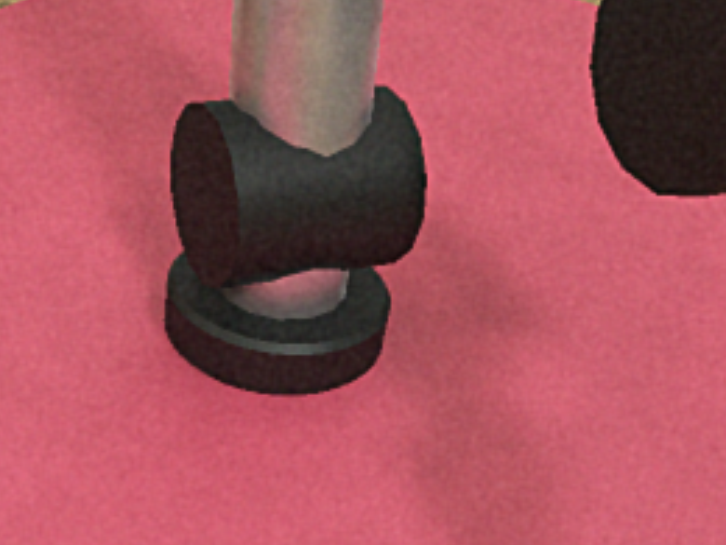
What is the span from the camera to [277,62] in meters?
0.612

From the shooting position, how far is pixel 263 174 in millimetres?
617

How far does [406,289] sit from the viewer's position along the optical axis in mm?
788

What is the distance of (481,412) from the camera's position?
693mm

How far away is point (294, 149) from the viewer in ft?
2.053

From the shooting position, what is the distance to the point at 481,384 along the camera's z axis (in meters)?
0.715

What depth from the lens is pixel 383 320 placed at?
697 millimetres

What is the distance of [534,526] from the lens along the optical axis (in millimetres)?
620

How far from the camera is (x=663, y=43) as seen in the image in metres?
0.475
